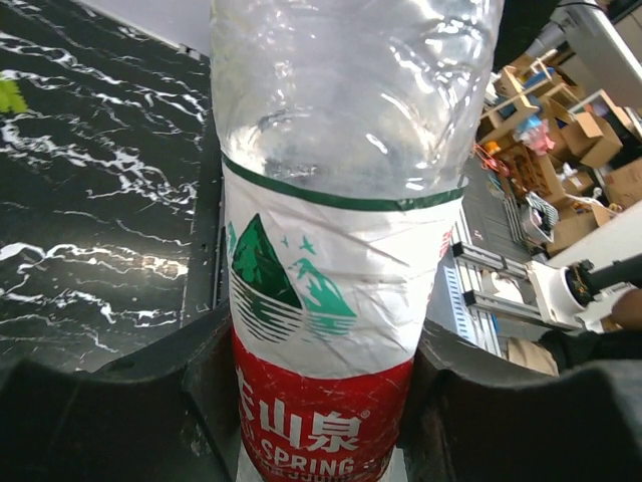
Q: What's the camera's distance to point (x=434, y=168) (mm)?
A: about 70 millimeters
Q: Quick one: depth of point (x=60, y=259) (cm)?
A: about 40.3 centimeters
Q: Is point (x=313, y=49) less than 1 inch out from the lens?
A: nope
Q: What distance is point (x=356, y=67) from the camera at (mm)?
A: about 63 millimeters
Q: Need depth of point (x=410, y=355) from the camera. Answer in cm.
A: about 8.8 centimeters
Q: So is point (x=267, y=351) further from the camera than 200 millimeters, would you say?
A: nope
